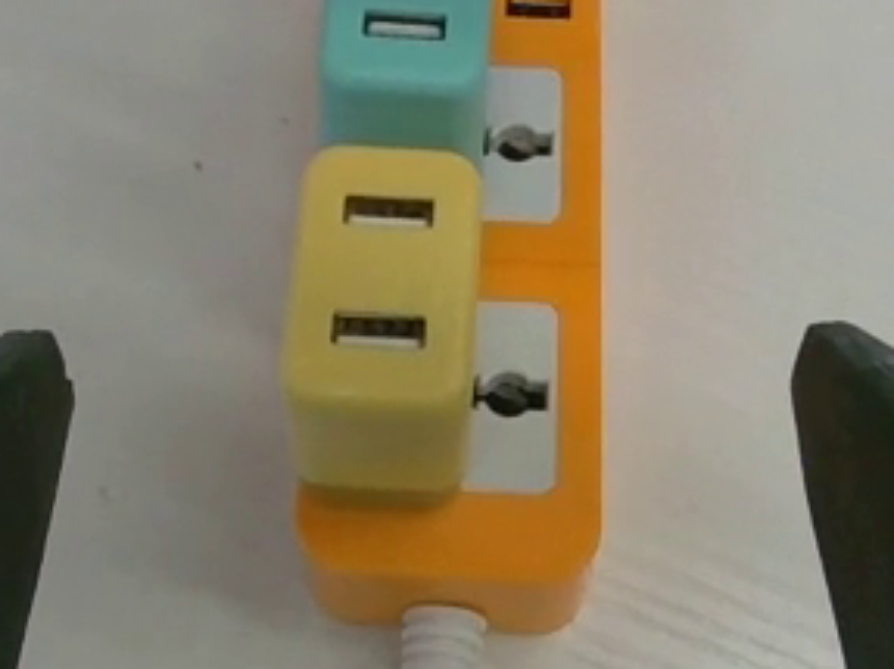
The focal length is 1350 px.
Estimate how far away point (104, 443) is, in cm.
24.8
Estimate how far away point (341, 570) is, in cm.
20.5
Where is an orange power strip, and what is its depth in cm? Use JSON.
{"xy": [487, 549], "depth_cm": 20.6}
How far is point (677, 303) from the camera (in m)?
0.26
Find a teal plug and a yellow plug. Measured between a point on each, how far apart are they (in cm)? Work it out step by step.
Teal plug: pixel (403, 57), depth ≈ 19.9 cm
Yellow plug: pixel (384, 278), depth ≈ 18.1 cm
Difference in the image plane ≈ 3.1 cm
Depth difference = 19.9 - 18.1 = 1.8 cm
Distance = √(difference in the image plane² + depth difference²) = √(3.1² + 1.8²) = 3.6 cm
